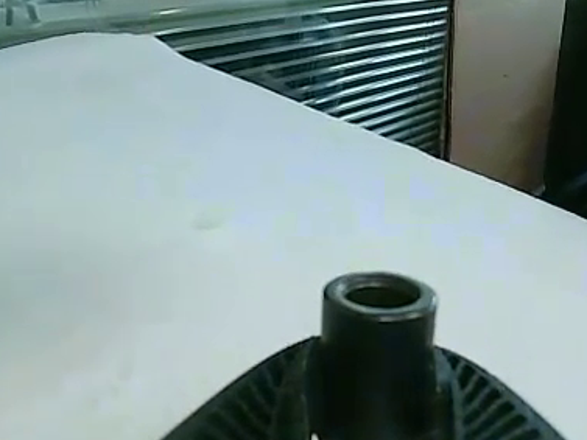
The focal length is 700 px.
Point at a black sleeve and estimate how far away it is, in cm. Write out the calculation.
Location: (376, 381)
Endpoints: (305, 388), (436, 388)
Size in pixels = 436 - 305 = 131 px
True size ≈ 2.3 cm
Distance from the camera = focal length * true size / size in pixels = 700 * 2.3 / 131 = 12.3 cm
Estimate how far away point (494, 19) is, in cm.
153.3
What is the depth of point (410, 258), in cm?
40.9
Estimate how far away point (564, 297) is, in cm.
39.6
